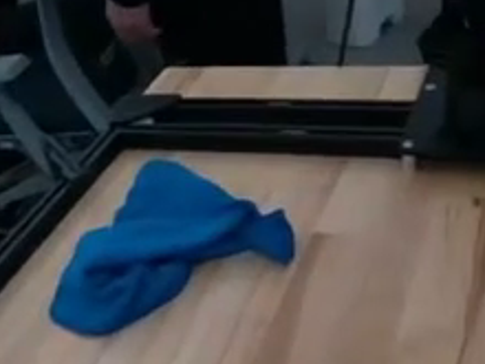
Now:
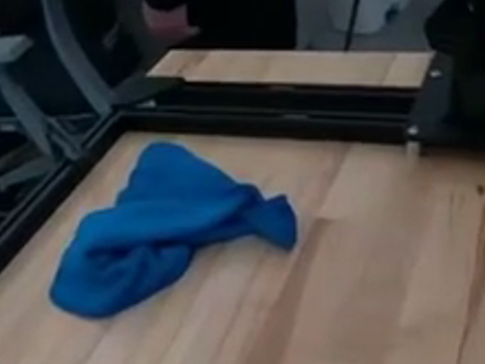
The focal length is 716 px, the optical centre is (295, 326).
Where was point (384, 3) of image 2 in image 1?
[378, 16]
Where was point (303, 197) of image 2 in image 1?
[300, 212]
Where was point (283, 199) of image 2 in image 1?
[280, 214]
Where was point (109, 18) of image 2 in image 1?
[105, 36]
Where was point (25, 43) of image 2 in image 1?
[23, 61]
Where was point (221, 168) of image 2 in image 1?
[219, 184]
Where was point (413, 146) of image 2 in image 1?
[409, 160]
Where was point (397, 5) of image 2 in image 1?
[392, 17]
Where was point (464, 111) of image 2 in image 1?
[458, 124]
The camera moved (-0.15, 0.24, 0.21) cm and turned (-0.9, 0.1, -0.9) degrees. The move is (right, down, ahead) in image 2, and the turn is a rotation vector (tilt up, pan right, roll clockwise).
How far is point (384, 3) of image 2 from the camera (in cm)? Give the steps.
Same point in image 1: (378, 16)
Lens distortion: small
With the camera's turn undone = (378, 16) rotated by (0.9, -0.1, 0.9) degrees = (382, 4)
Parallax in x = 382 - 384 = -2 px, too small to triangulate
Estimated depth ~ 301.4 cm
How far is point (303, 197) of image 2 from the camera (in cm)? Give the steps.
Same point in image 1: (300, 212)
Lens distortion: small
With the camera's turn undone = (300, 212) rotated by (0.9, -0.1, 0.9) degrees = (301, 201)
Parallax in y = 201 - 197 = 4 px, too small to triangulate
Estimated depth ~ 63.7 cm
